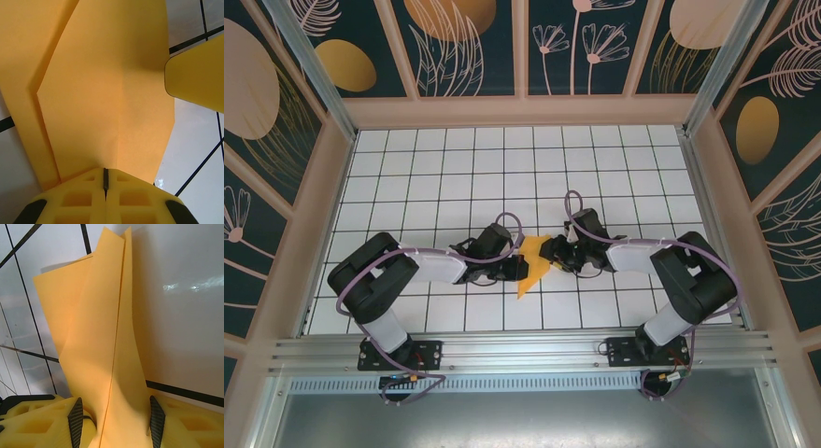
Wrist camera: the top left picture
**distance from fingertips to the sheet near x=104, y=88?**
approx. 44 millimeters

